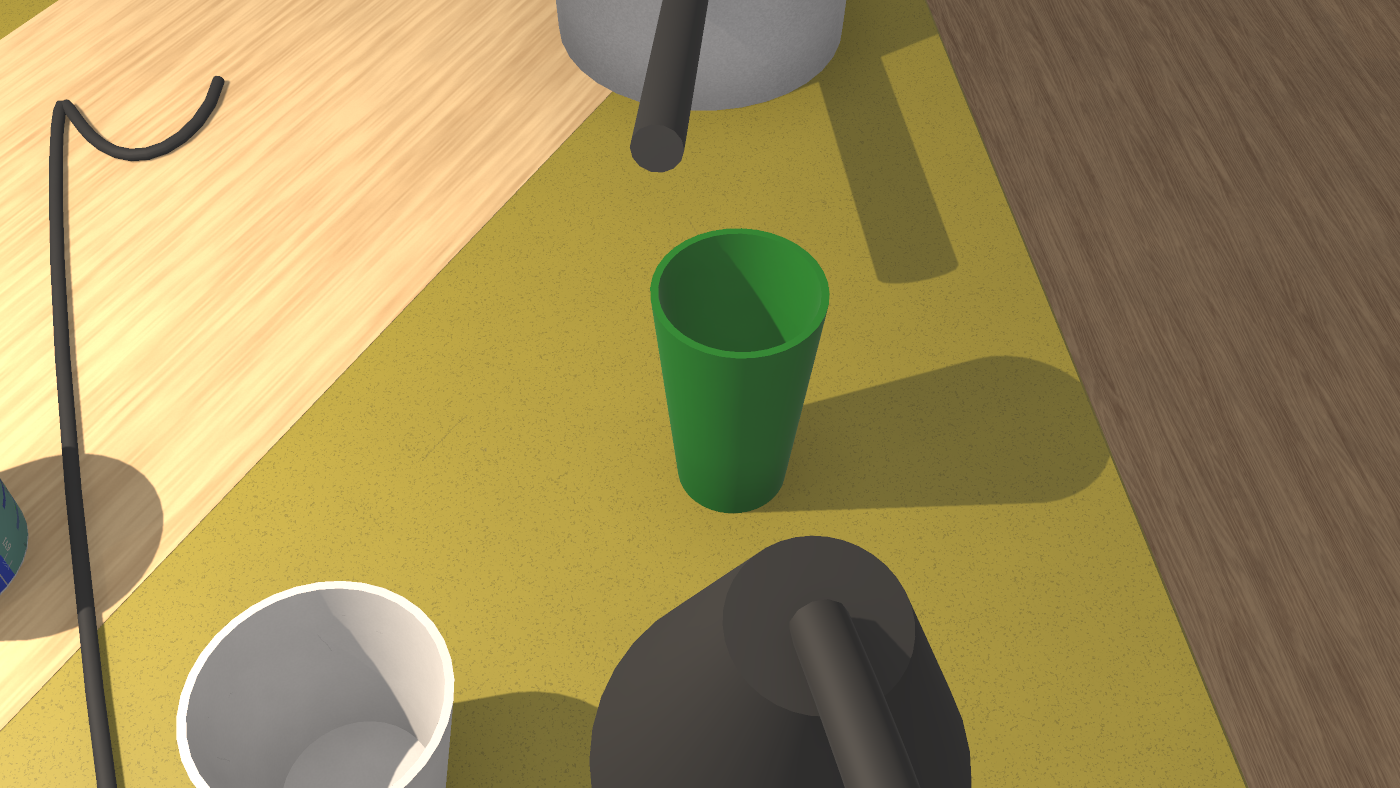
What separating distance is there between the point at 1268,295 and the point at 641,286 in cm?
153.3

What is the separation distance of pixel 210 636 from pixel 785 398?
24.4 centimetres

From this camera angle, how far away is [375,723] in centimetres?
51.0

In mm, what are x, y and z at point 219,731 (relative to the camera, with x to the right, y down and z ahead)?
(-159, 112, 453)

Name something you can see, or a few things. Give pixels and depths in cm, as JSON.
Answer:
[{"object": "cup", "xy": [729, 390], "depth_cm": 50.1}]

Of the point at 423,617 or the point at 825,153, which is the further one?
the point at 825,153

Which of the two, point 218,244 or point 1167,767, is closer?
point 1167,767

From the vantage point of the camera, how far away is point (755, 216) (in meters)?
0.69

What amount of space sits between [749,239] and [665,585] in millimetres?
144

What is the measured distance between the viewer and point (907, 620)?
0.28 meters

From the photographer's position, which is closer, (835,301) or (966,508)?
(966,508)

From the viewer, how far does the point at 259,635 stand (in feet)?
1.52

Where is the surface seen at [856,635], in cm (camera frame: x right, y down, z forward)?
(3.1, 4.9, 27.5)

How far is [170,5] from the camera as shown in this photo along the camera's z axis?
80.0 centimetres

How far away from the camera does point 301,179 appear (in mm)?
706

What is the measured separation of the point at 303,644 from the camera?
0.48 metres

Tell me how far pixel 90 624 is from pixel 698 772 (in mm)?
332

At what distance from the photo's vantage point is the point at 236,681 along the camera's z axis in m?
0.46
